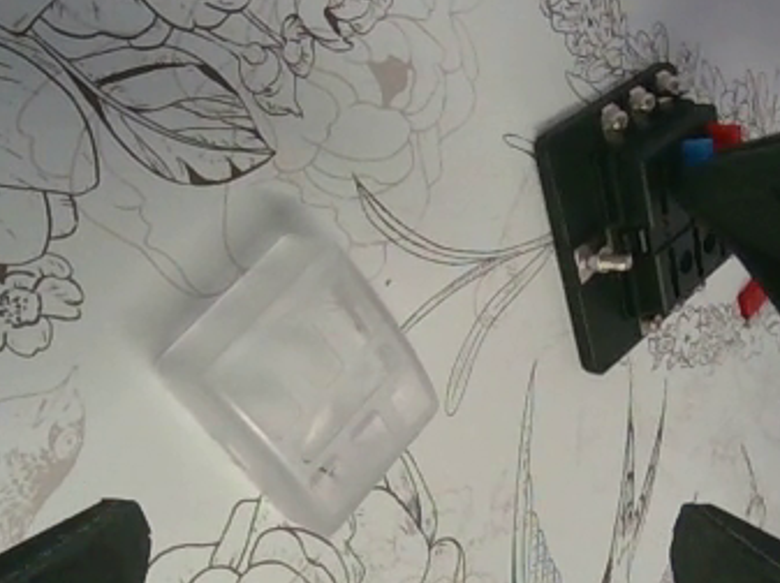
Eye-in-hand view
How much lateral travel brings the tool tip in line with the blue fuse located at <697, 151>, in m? 0.096 to the right
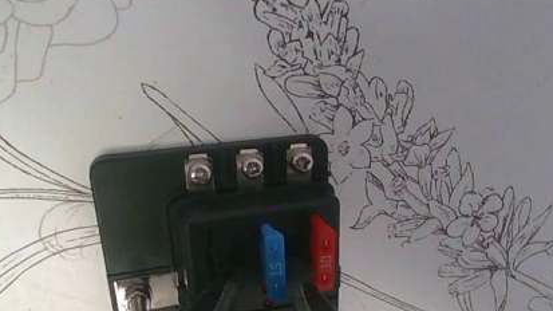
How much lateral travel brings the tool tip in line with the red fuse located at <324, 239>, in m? 0.021 to the right
